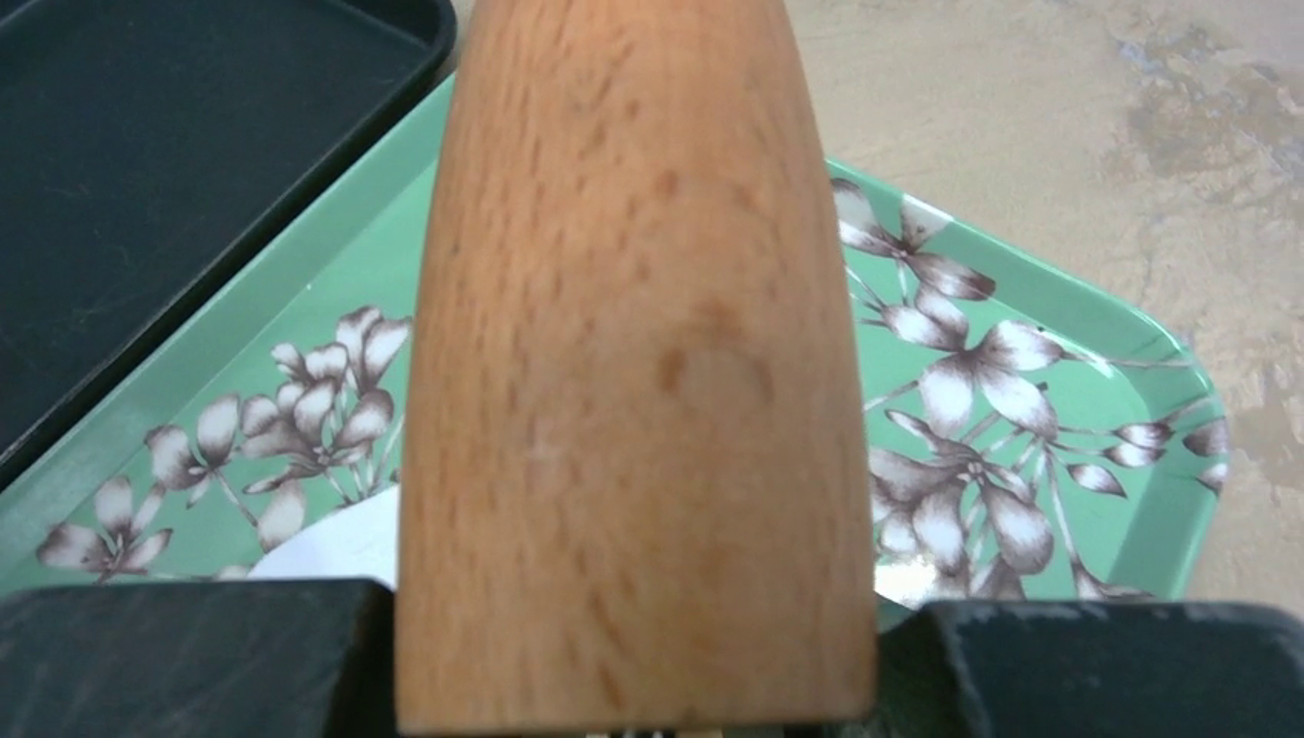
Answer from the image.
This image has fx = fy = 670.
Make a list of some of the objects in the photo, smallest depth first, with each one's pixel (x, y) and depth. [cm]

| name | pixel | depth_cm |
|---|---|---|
| green floral tray | [1034, 432] | 22.0 |
| black tray | [149, 149] | 29.0 |

